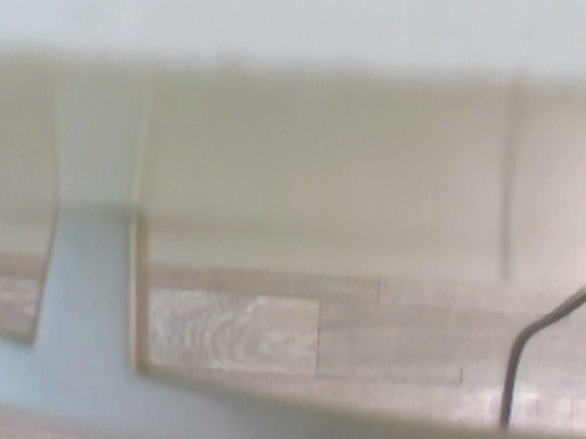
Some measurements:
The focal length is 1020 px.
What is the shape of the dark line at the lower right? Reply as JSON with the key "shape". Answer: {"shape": "thin and bent"}
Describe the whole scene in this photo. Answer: The view is blurry and shows a pale, wood-look floor with a plain beige surface above it. A light blue-grey shape with gaps in it fills the lower left, and a dark, thin, cable-like line is at the lower right. A pale, out-of-focus band runs across the top.
What distance separates the point at (9, 316) from the point at (232, 424)? Roughly is fine. Answer: 32 in
At what distance from the camera does the point at (9, 316) appear? Roughly is fine. Answer: 34 in
What depth would a depth sensor at the camera report for the point at (232, 424)? Roughly is fine. Answer: 4 in
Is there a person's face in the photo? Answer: No, there is no face in view.
depth from camera for the point at (434, 313)
Roughly is fine. Answer: 35 in
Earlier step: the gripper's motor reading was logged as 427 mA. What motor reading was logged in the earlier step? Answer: 427 mA
